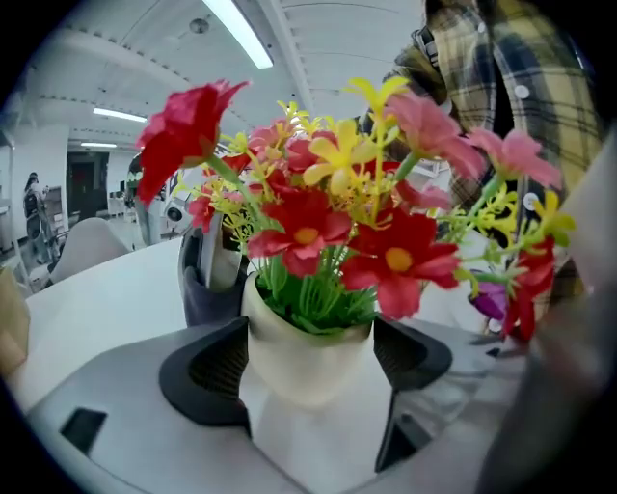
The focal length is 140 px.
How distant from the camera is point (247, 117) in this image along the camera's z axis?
2.747 meters
